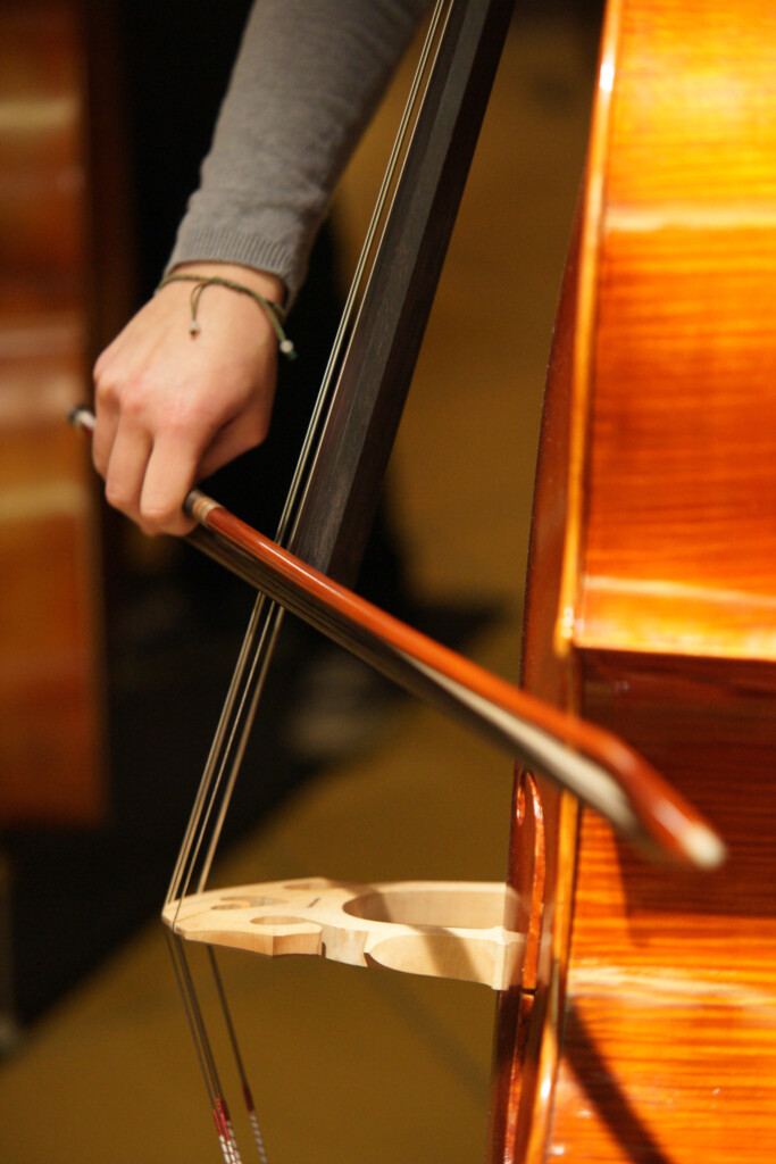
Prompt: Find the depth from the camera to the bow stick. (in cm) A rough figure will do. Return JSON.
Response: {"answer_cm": 83}

